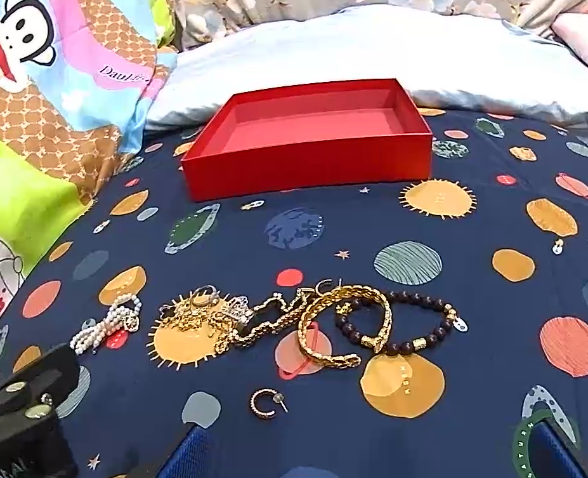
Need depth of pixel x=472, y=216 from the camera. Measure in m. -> 0.31 m
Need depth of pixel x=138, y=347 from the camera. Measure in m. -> 0.26 m
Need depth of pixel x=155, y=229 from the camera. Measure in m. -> 0.37 m
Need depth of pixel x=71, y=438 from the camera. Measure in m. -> 0.20 m
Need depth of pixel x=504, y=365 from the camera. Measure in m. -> 0.20 m
